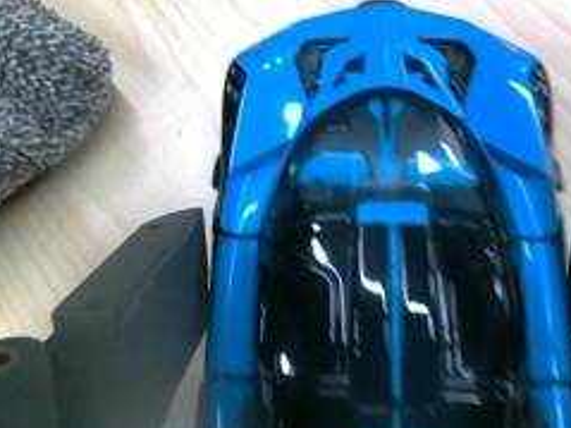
- Need to know the nearer one: the blue toy car at x=385, y=254 or the spot at x=80, y=144.
A) the blue toy car at x=385, y=254
B) the spot at x=80, y=144
- A
- Find how much deeper the spot at x=204, y=1 is than the spot at x=87, y=309 in this image.
A) 8 cm
B) 16 cm
C) 29 cm
- A
- How far would I have to move to get from the spot at x=476, y=405 to the spot at x=80, y=144 in a straight line?
A) 24 cm
B) 2 cm
C) 11 cm
D) 5 cm
- C
- The spot at x=366, y=190 from the blue toy car at x=385, y=254, distance? Answer in centimetres. A rough figure will do.
- 1 cm
- Kindly provide the distance between the spot at x=173, y=300 and the spot at x=340, y=99.
A) 8 cm
B) 4 cm
- B
- What's the distance to the spot at x=476, y=405 from the camera position?
A) 11 cm
B) 7 cm
C) 4 cm
- B
- How far off is the spot at x=340, y=99 from whoever took this picture?
A) 9 cm
B) 19 cm
C) 13 cm
- A
